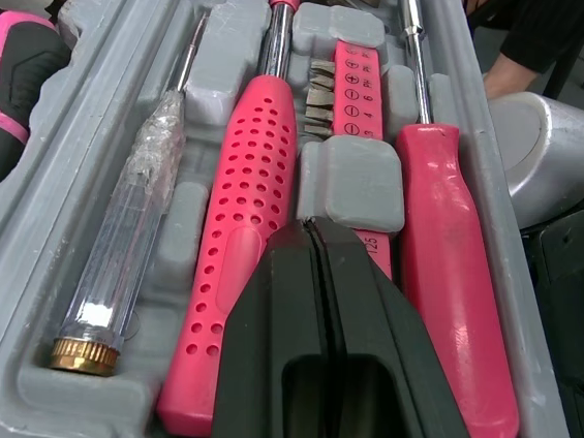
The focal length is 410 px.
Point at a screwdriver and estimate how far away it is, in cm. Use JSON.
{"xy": [446, 276], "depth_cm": 9.5}
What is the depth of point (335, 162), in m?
0.109
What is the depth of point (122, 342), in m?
0.085
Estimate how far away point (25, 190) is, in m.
0.090
